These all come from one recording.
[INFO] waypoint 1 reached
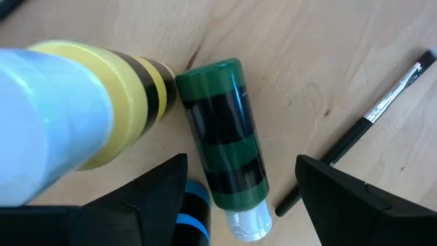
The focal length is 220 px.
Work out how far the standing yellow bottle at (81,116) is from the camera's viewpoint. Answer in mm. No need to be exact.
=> approximately 43 mm
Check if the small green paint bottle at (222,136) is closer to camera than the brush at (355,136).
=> yes
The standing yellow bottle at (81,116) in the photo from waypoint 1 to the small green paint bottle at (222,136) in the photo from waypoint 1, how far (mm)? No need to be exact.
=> approximately 69 mm
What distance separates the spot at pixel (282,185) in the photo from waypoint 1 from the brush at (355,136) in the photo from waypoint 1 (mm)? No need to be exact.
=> approximately 55 mm
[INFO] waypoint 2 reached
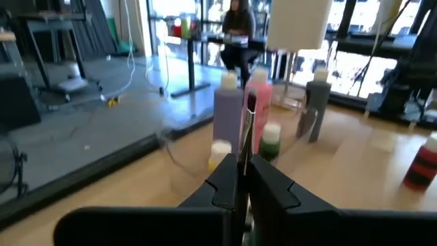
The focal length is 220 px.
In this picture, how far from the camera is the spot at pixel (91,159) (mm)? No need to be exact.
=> approximately 1764 mm
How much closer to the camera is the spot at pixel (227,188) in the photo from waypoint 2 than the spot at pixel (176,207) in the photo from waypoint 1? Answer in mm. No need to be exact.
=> 21 mm
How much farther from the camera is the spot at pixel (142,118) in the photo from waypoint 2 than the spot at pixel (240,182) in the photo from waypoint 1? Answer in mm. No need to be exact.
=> 2329 mm
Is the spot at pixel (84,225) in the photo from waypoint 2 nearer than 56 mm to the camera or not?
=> yes
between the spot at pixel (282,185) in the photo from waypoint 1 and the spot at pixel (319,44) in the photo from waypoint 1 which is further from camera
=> the spot at pixel (282,185) in the photo from waypoint 1
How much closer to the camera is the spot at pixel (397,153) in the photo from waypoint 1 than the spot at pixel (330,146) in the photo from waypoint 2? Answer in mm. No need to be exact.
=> 348 mm
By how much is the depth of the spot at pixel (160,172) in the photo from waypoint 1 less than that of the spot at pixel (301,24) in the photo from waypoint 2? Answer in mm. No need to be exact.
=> 482 mm
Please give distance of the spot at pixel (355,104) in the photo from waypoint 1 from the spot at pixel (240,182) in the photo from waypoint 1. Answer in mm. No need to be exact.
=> approximately 87 mm
